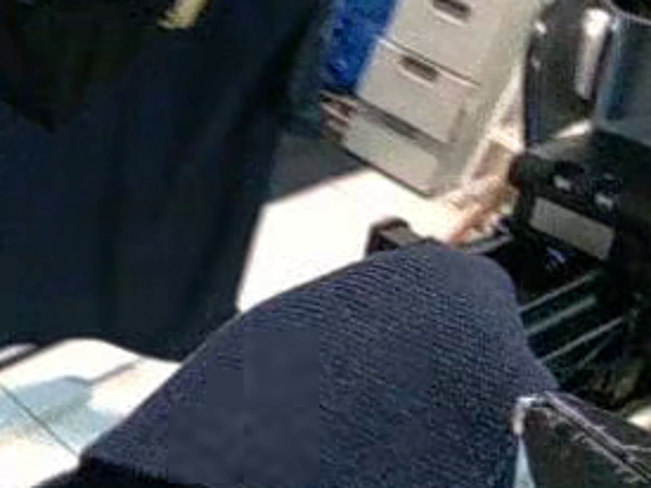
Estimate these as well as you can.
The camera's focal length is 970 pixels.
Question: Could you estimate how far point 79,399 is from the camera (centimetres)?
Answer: roughly 120.5 cm

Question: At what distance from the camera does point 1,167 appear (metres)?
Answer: roughly 0.956 m

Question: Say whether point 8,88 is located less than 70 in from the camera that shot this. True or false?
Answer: true

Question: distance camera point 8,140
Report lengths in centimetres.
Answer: roughly 94.7 cm

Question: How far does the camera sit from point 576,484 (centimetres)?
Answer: roughly 10.1 cm

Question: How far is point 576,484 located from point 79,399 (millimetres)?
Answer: roughly 1169 mm

